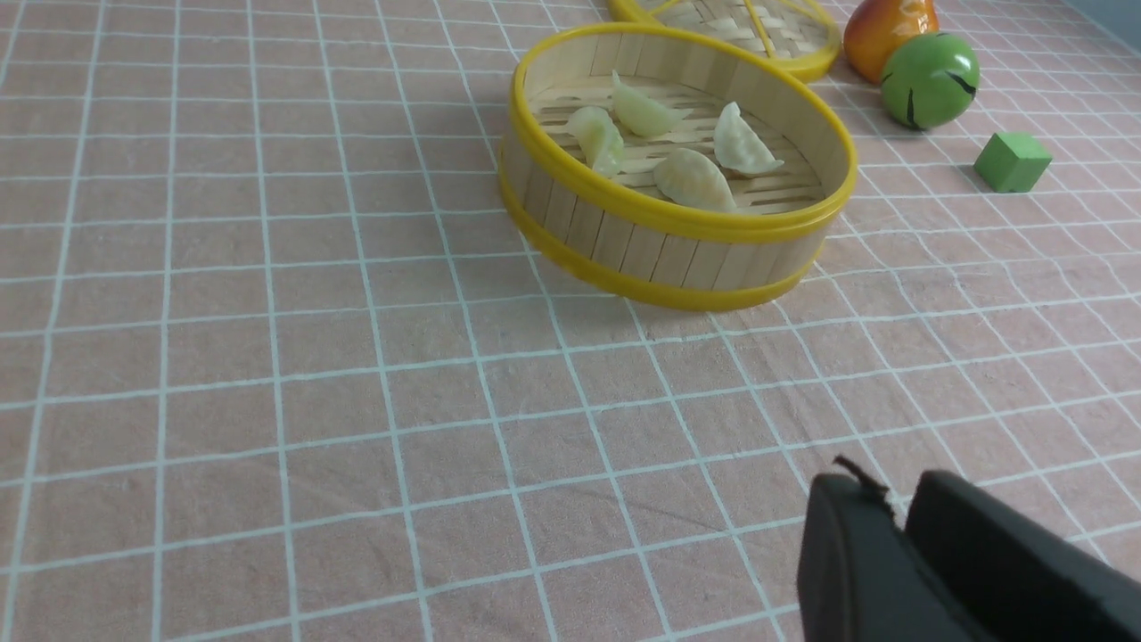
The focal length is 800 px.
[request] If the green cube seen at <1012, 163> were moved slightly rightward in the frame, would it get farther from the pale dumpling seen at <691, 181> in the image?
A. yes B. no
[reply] A
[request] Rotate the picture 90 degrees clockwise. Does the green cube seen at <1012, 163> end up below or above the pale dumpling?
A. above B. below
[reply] B
